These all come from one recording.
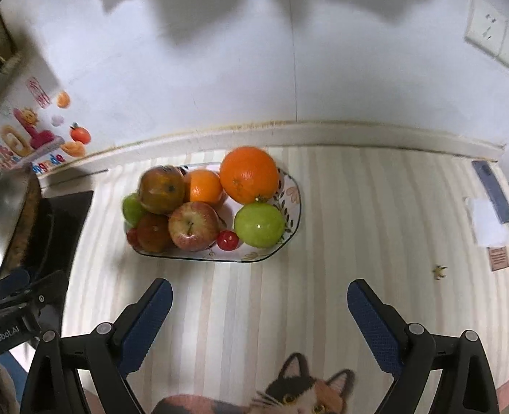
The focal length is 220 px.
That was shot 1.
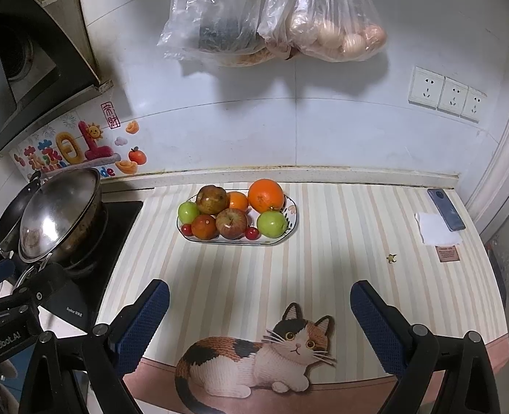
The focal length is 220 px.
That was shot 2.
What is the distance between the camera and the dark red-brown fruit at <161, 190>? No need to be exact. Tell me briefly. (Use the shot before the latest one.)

Approximately 0.26 m.

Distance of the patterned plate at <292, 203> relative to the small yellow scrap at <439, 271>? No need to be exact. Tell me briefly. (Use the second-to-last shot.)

Estimated: 0.25 m.

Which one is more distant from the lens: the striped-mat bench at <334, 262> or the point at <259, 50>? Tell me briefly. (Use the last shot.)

The striped-mat bench at <334, 262> sits farther back.

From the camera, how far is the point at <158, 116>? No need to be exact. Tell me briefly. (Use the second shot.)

0.49 m.

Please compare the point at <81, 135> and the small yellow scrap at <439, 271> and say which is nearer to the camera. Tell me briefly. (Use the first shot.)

The small yellow scrap at <439, 271> is in front.

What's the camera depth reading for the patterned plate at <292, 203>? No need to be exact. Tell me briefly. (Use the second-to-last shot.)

0.31 m or so.

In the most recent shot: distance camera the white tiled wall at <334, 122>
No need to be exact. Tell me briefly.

It's about 0.47 m away.

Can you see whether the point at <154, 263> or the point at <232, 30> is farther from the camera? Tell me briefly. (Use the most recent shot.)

The point at <154, 263> is deeper.

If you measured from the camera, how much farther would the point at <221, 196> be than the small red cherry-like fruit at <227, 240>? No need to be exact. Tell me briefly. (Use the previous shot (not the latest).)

0.06 m.

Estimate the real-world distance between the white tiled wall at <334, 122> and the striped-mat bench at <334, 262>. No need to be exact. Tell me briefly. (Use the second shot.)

About 0.31 m apart.

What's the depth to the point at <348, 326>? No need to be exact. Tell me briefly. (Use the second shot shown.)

Estimated at 0.34 m.

